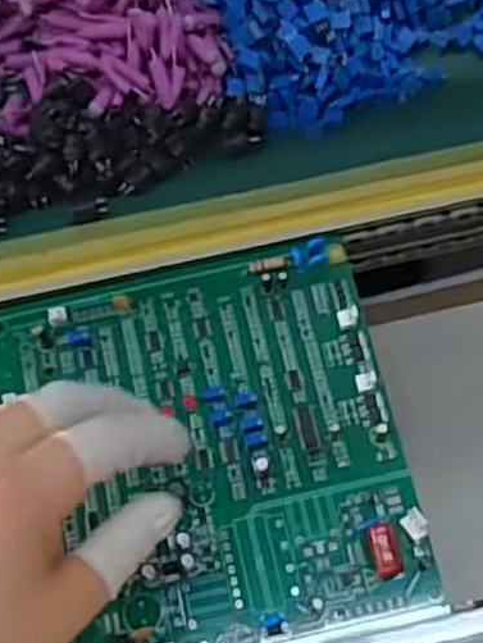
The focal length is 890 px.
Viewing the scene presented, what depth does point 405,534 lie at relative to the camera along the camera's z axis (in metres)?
0.383

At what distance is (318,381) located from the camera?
16.40 inches

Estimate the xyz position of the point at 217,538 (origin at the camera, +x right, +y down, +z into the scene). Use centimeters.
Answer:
(-1.1, 9.6, 38.8)

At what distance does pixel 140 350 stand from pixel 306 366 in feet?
0.262

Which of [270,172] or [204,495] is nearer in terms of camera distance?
[204,495]

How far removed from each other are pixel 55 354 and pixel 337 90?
0.194m

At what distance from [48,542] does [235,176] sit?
23.5 cm

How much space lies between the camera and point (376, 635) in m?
0.365

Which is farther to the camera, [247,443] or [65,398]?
[247,443]

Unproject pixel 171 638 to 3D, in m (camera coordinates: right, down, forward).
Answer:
(-0.030, 0.136, 0.372)

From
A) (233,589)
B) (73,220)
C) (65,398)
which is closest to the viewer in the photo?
(65,398)

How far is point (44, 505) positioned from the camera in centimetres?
26.5

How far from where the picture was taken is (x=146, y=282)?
1.450 ft

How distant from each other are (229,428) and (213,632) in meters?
0.091

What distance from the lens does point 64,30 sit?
0.479 metres

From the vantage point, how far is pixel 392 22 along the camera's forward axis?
18.73 inches

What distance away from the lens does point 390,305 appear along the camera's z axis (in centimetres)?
52.8

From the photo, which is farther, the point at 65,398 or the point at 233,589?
the point at 233,589

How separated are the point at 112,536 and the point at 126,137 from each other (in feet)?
0.748

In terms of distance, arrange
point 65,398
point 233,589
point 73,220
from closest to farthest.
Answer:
point 65,398
point 233,589
point 73,220

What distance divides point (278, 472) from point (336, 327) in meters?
0.077

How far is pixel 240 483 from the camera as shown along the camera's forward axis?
39.7 cm

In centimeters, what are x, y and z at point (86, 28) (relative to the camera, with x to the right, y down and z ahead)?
(-8.0, -15.1, 47.6)
